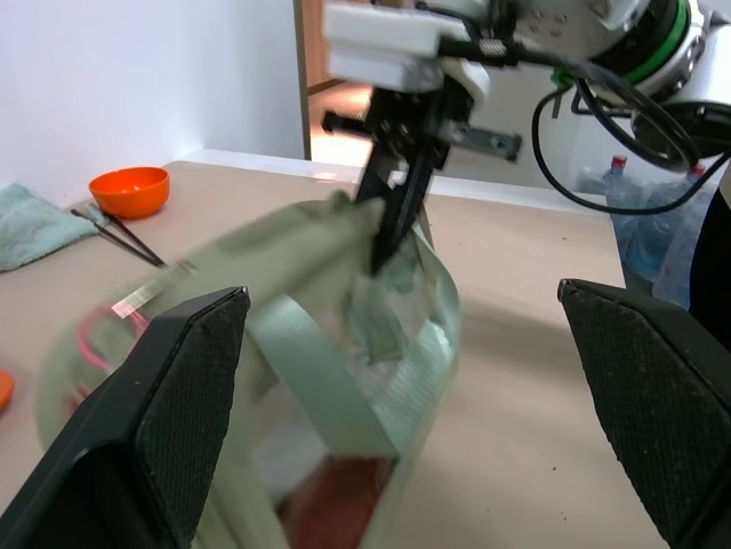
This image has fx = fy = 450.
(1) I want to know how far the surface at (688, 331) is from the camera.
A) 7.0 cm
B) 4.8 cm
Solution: A
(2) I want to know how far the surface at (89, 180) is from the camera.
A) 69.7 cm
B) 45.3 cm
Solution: A
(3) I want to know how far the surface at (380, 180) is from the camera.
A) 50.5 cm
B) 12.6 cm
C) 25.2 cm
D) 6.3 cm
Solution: C
